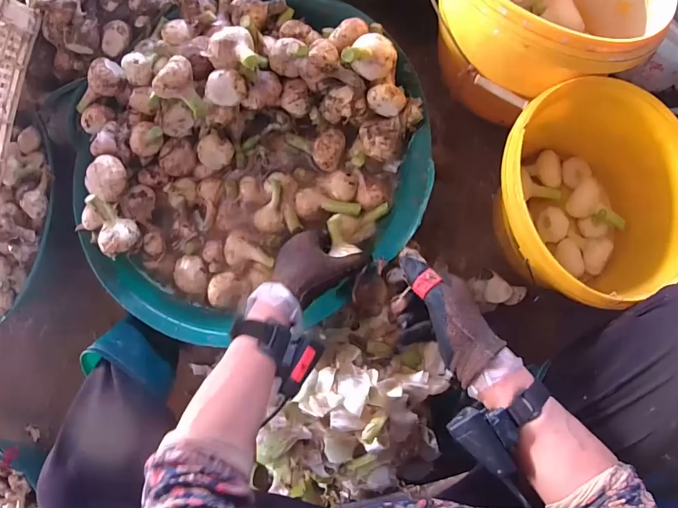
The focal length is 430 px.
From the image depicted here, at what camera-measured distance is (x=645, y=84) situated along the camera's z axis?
597mm

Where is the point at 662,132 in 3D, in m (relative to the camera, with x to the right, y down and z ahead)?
(0.414, -0.161, 0.415)

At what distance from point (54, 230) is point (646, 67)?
1214 mm

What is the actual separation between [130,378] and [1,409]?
783 mm

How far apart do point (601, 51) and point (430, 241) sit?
405 millimetres

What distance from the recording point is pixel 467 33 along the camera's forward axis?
445 mm

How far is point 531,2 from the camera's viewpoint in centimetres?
57.8

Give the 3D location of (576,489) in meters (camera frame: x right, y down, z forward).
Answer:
(0.210, 0.199, 0.286)

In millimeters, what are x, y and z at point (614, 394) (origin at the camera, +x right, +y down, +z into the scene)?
(264, 128, 328)

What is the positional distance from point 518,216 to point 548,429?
22.0cm

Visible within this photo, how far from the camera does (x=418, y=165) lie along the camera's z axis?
0.54m

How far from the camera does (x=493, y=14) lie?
14.12 inches

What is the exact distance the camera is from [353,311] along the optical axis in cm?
61.7

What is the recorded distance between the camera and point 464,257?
2.185ft

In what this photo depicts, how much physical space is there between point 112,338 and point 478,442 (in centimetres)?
49.0

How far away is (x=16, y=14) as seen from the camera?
18.57 inches

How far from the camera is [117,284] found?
0.59m
